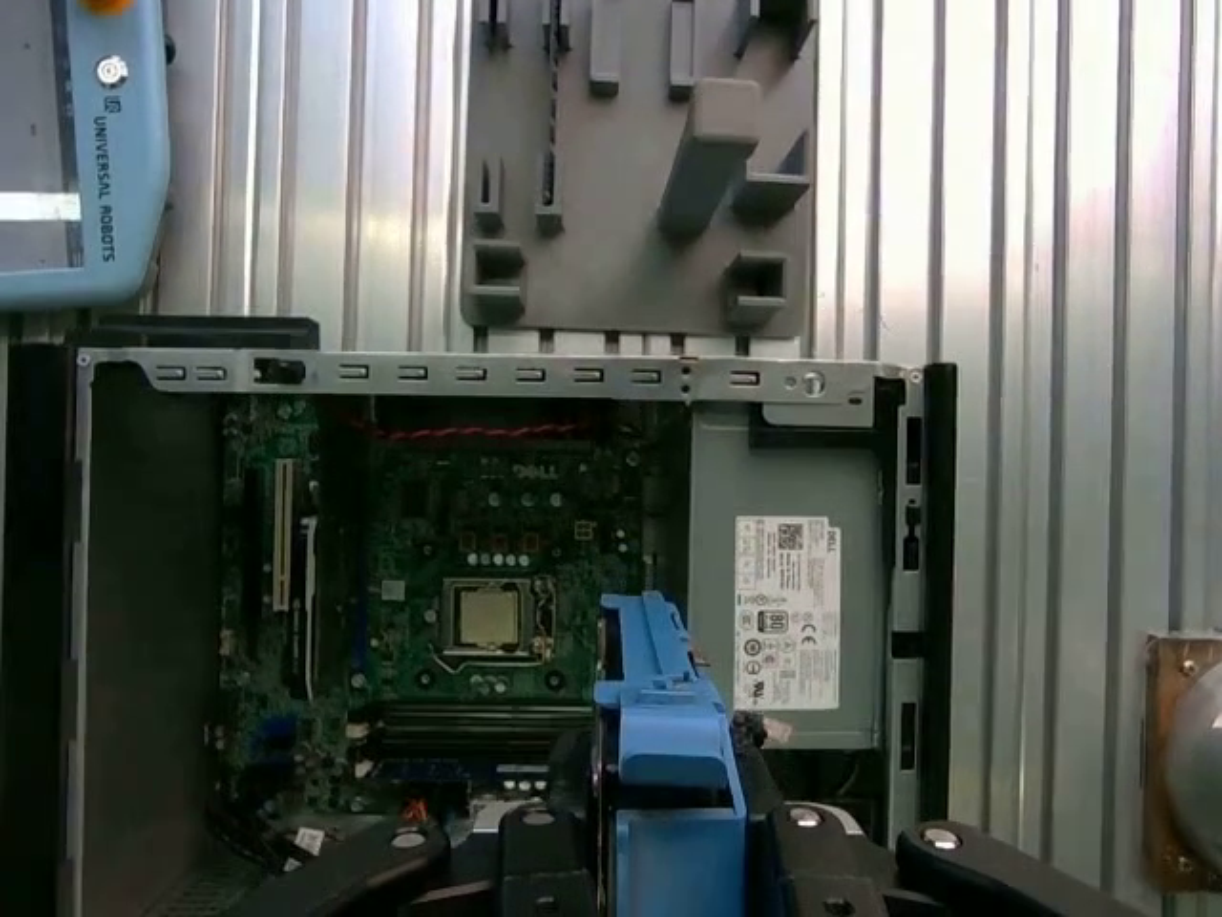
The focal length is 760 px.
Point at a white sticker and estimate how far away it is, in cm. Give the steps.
Location: (791, 593)
Opposite edges: (787, 516), (787, 711)
Size in the image = 711 − 516 = 195 px
True size ≈ 7.8 cm
Distance = focal length × true size ÷ size in the image = 760 × 7.8 ÷ 195 = 30.4 cm
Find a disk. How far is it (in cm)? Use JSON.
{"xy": [667, 755], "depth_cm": 12.6}
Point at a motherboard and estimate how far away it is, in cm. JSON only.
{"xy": [476, 574], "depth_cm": 43.7}
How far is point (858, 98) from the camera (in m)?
0.464
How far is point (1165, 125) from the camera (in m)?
0.469
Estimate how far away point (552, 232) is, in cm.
44.7
